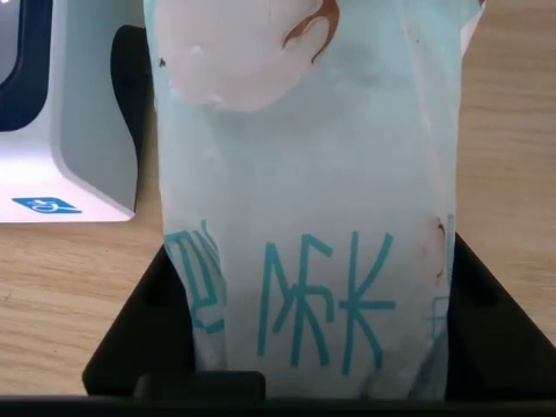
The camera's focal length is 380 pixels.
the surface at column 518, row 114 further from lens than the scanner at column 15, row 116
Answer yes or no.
Yes
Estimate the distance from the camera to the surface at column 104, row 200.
The camera is 0.13 meters from the surface at column 104, row 200.
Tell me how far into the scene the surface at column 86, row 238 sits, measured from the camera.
The camera is 0.16 meters from the surface at column 86, row 238.
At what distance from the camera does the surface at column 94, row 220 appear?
Maybe 0.15 meters.
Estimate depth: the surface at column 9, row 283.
About 0.16 meters from the camera.
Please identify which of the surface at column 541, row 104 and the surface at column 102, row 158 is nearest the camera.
The surface at column 102, row 158 is closer.
